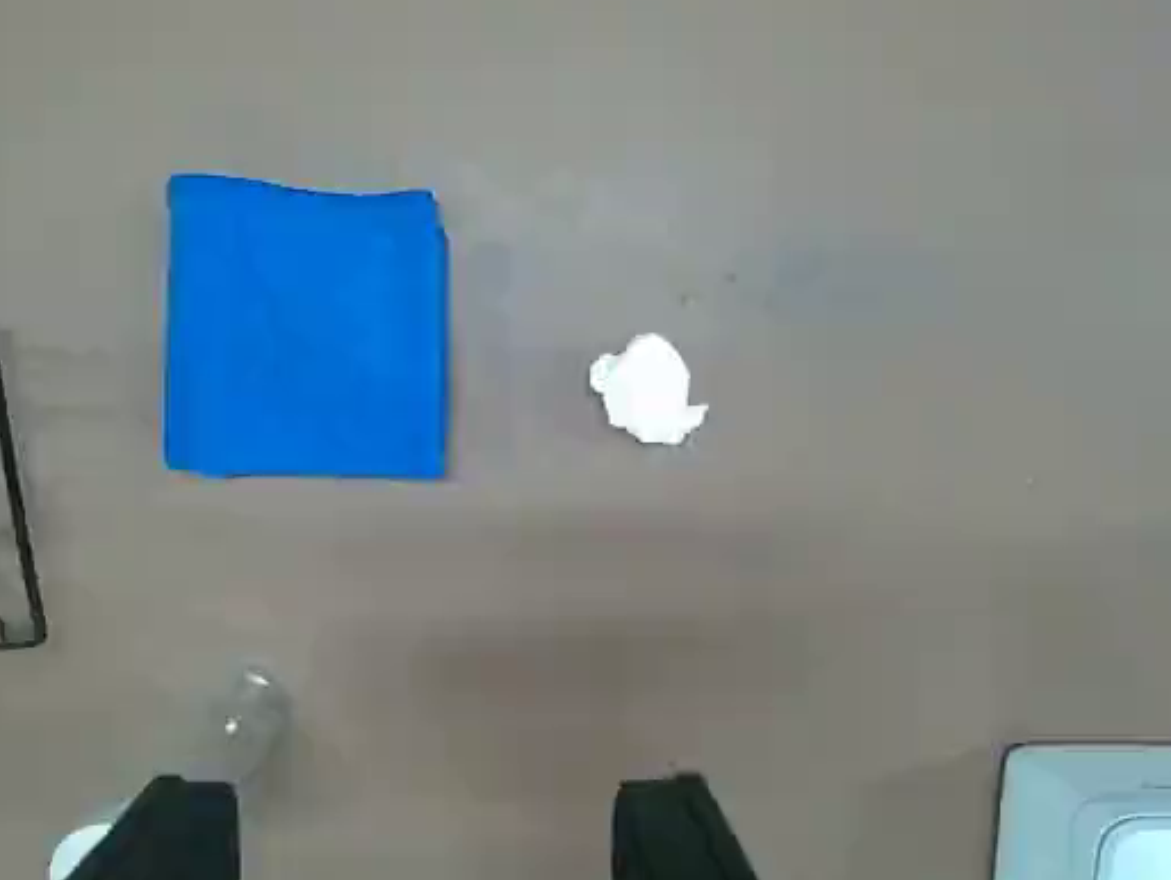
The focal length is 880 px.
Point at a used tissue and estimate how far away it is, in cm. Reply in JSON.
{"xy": [648, 390], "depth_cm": 58.5}
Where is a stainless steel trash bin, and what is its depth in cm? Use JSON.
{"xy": [1108, 860], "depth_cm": 51.6}
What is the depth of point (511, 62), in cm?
55.8
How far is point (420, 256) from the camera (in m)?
0.554
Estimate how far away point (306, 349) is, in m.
0.560
